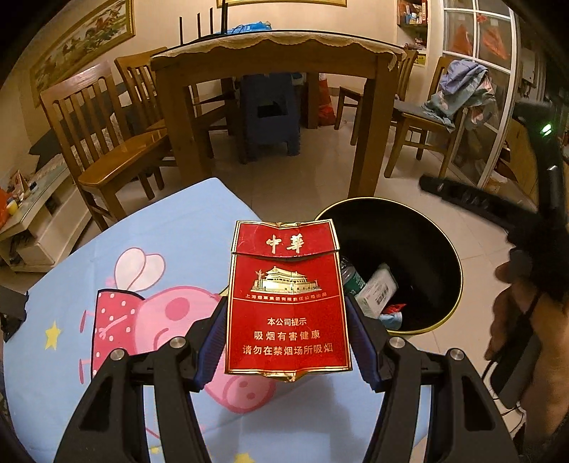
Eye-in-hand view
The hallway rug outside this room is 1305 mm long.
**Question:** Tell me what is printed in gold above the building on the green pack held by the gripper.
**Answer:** The pack is red, not green, and the gold print above the building is the Chinese characters 中華.

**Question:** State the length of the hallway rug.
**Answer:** 1305 mm

**Question:** The round black trash bin seen at (437, 246): how much farther than the red cigarette pack seen at (286, 296) in millimeters? A rough figure will do. Number only.
**Answer:** 184

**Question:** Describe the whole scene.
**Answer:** A black gripper holds a red and gold pack with Chinese writing above a table with a light blue, cartoon-patterned cover. Next to the table is a round black bin with some items inside. Wooden chairs and another table stand further back in the room.

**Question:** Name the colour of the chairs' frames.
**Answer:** The chairs' frames are brown.

